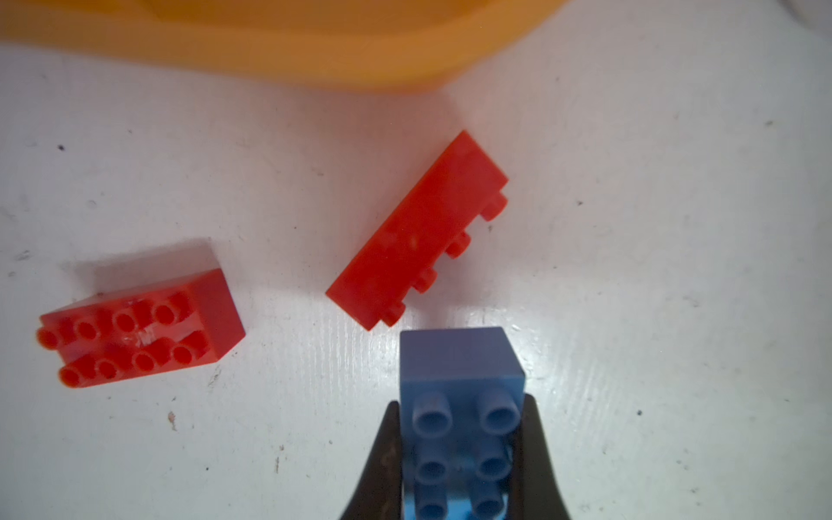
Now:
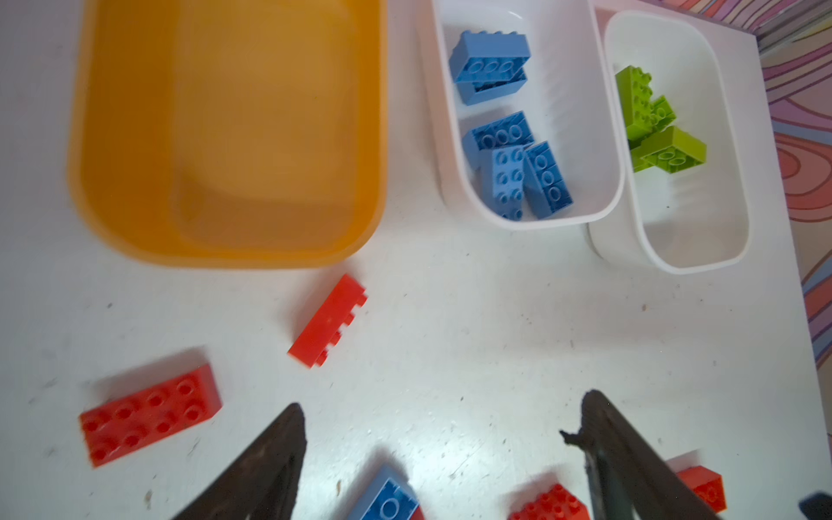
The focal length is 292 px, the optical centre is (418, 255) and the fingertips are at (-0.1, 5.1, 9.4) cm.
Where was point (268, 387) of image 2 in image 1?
[307, 324]
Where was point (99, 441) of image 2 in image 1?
[70, 358]
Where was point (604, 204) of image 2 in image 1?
out of view
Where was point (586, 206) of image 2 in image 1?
out of view
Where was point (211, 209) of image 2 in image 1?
out of view
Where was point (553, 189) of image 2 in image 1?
out of view
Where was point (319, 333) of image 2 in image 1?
[392, 266]
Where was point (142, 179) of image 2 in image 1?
out of view
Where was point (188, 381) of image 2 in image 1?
[169, 304]
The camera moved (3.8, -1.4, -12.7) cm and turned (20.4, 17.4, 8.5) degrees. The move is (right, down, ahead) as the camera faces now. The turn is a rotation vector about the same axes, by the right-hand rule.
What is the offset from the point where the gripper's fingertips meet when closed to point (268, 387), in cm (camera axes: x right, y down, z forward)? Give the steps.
In image 1: (307, 324)
Lens distortion: small
With the camera's turn undone = (307, 324) rotated by (-20.4, -17.4, -8.5) degrees = (175, 514)
Disparity in y = 514 - 387 = 127 px
Pixels from centre = 514 - 255 = 259 px
Depth = (focal length * move down - pixels from centre * move ahead) / disparity = (292 * (-1.4) - 259 * (-12.7)) / 127 = (-408.8 - (-3289.3)) / 127 = 2880.5 / 127 = 22.7 cm
Right of the camera: about -11.7 cm
Down from the camera: about 9.6 cm
From the fingertips = (right, down, depth) - fingertips = (-11.7, 9.6, 22.7) - (-0.1, 5.1, 9.4) = (-11.6, 4.5, 13.3) cm
Would closing now pinch that exact spot? no
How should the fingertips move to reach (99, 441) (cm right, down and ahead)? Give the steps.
In image 1: (70, 358)
Lens distortion: small
With the camera's turn undone = (70, 358) rotated by (-20.4, -17.4, -8.5) degrees = (-543, 835)
Disparity in x = -543 - 99 = -642 px
Pixels from centre = -543 - 418 = -961 px
Depth = (focal length * move right - pixels from centre * move ahead) / disparity = (292 * 3.8 - (-961) * (-12.7)) / (-642) = (1109.6 - 12204.7) / (-642) = -11095.1 / (-642) = 17.3 cm
Right of the camera: about -19.0 cm
Down from the camera: about 10.4 cm
From the fingertips = (right, down, depth) - fingertips = (-19.0, 10.4, 17.3) - (-0.1, 5.1, 9.4) = (-18.9, 5.3, 7.9) cm
Would closing now pinch that exact spot? no
